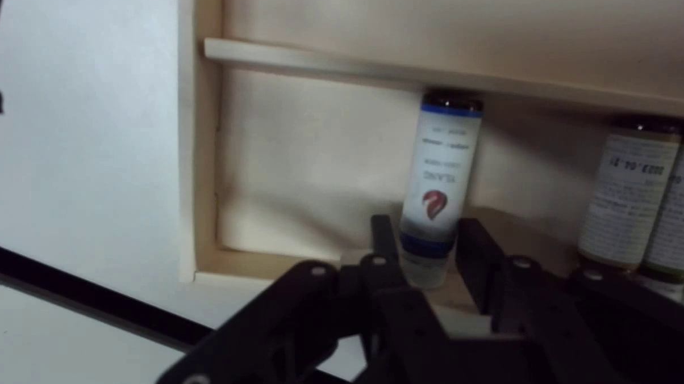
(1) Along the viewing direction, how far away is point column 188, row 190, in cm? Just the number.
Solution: 15.9
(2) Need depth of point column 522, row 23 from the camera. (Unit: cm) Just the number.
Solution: 16.6
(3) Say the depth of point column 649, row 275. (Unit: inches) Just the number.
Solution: 6.8
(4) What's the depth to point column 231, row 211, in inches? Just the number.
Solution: 7.4
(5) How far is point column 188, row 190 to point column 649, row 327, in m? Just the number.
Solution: 0.149
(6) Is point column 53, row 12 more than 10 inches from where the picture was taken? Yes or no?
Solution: No
